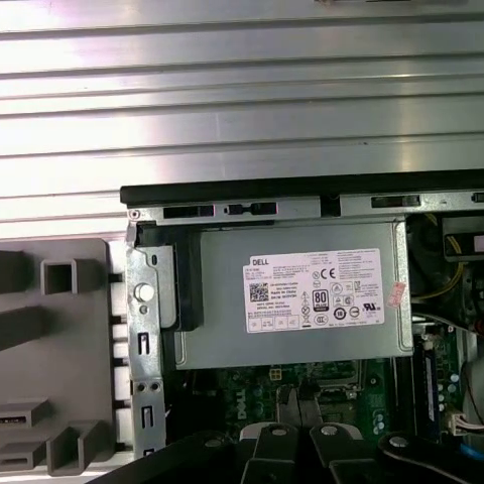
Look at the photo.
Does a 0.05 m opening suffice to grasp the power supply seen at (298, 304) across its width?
no
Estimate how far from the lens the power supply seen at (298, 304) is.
about 22.4 cm
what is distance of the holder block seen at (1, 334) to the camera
about 31.6 cm
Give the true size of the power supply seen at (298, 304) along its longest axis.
about 11.4 cm
